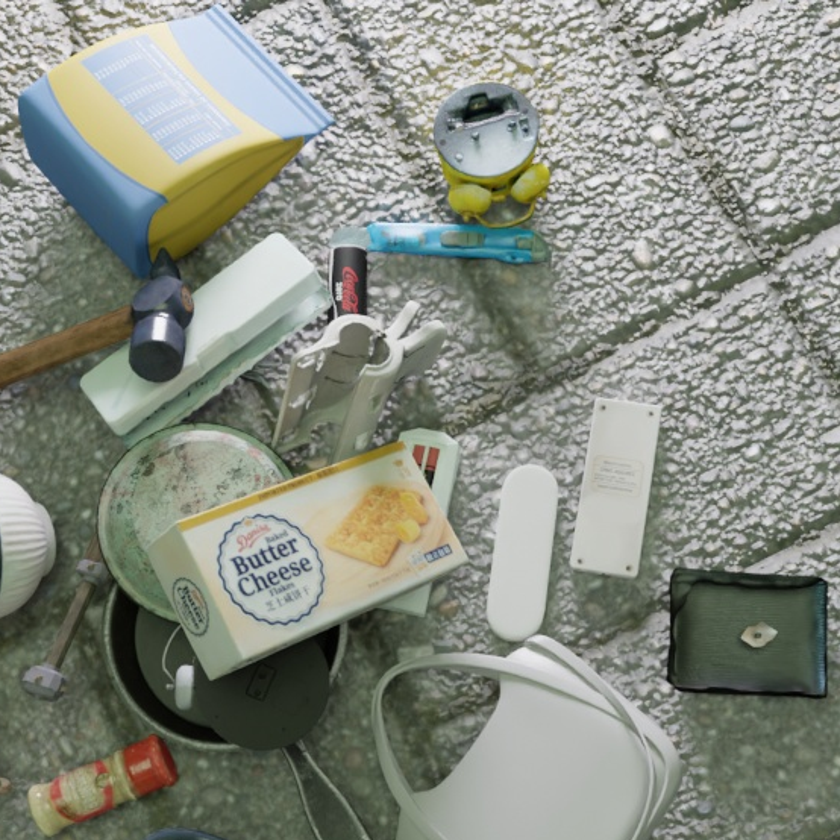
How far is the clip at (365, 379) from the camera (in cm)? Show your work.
Opposite edges: (409, 302), (302, 445)
Actual span across the view ~ 13.4 cm
Span in the image = sqrt((409 - 302)**2 + (445 - 302)**2) = 179 px
Focal length ~ 1390 px
Depth = focal length * actual span / span in the image = 1390 * 13.4 / 179 = 104.1 cm
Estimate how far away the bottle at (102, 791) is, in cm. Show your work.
Opposite edges: (31, 815), (171, 755)
Actual span across the view ~ 11.4 cm
Span in the image = sqrt((171 - 31)**2 + (815 - 755)**2) = 152 px
Depth = focal length * actual span / span in the image = 1390 * 11.4 / 152 = 104.2 cm
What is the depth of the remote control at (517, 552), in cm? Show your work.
Opposite edges: (532, 464), (512, 642)
Actual span across the view ~ 13.5 cm
Span in the image = sqrt((532 - 512)**2 + (642 - 464)**2) = 179 px
Depth = focal length * actual span / span in the image = 1390 * 13.5 / 179 = 104.8 cm
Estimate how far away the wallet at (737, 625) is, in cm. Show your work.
Opposite edges: (670, 631), (827, 631)
Actual span across the view ~ 11.4 cm
Span in the image = 827 - 670 = 157 px
Depth = focal length * actual span / span in the image = 1390 * 11.4 / 157 = 100.9 cm
